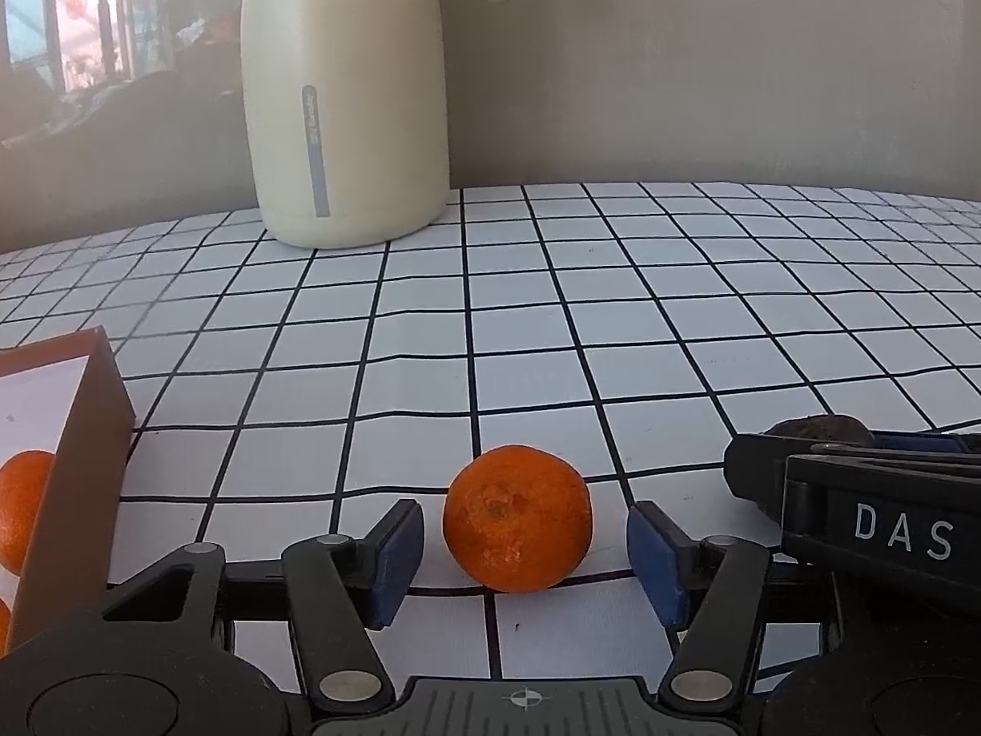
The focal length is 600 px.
If I poke the cream thermos jug on its right side, will it slide toward the centre of the photo?
1) yes
2) no
2
Which side of the frame, right or left, holds the cream thermos jug?
1) left
2) right
1
